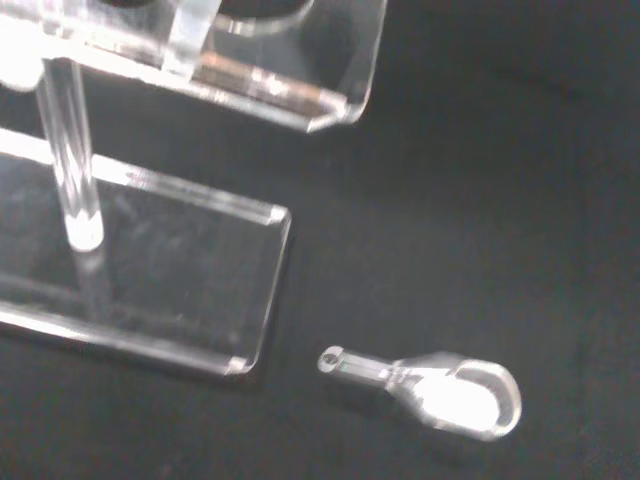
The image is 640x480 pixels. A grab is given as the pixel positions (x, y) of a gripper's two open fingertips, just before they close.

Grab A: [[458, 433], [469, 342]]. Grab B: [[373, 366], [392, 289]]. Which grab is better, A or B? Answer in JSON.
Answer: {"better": "A", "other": "misses"}

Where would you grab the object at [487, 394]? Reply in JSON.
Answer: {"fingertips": [[441, 423], [452, 340]]}

